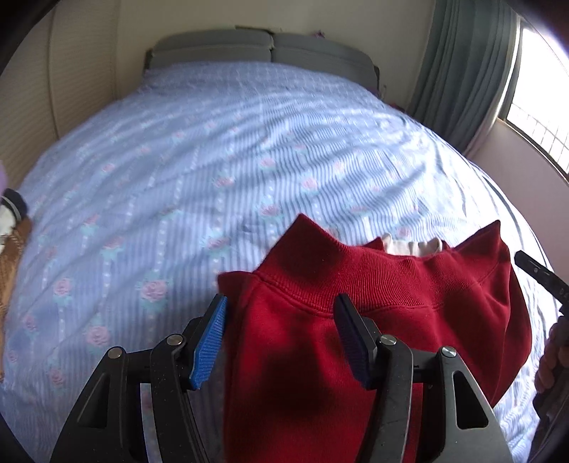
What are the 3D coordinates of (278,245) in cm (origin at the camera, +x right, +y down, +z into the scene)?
(-0.2, 0.2, 13.2)

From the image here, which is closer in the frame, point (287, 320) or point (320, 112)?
point (287, 320)

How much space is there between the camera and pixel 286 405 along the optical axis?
0.09 meters

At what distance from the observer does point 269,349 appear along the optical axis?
10.6cm

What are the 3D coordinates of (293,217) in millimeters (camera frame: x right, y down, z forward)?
(12, -25, 219)

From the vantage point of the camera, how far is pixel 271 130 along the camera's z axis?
36.1cm

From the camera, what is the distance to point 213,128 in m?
0.35

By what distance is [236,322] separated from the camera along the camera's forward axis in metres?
0.11

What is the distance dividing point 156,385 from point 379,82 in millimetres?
2439

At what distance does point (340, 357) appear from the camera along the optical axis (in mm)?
106

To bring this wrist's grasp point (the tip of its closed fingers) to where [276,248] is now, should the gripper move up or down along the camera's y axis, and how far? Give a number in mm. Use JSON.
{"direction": "up", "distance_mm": 31}

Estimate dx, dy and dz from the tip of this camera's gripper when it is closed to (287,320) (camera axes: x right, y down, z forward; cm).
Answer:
(0.3, 1.0, -1.2)

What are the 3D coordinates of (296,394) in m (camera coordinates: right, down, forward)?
(0.007, 0.078, 0.091)

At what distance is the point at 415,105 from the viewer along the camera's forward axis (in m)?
1.64

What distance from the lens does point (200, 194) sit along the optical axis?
21.8 centimetres

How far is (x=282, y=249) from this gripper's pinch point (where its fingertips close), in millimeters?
30

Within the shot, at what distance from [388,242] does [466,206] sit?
1.073 ft

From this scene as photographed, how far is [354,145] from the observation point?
14.46 inches

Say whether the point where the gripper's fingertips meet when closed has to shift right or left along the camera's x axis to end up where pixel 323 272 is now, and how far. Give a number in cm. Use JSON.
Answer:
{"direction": "right", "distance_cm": 2.5}

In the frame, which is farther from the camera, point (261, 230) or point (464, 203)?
point (464, 203)

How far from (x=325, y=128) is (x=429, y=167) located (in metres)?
0.27

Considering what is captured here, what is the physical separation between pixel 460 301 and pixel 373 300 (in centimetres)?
9.7

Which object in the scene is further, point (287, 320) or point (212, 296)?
point (212, 296)

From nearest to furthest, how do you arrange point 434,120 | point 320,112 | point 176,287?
1. point 176,287
2. point 320,112
3. point 434,120

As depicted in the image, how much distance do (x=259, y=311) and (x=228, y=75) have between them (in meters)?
1.20

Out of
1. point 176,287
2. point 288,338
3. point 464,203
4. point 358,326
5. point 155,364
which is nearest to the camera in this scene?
point 155,364

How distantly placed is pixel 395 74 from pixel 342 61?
2.615 feet
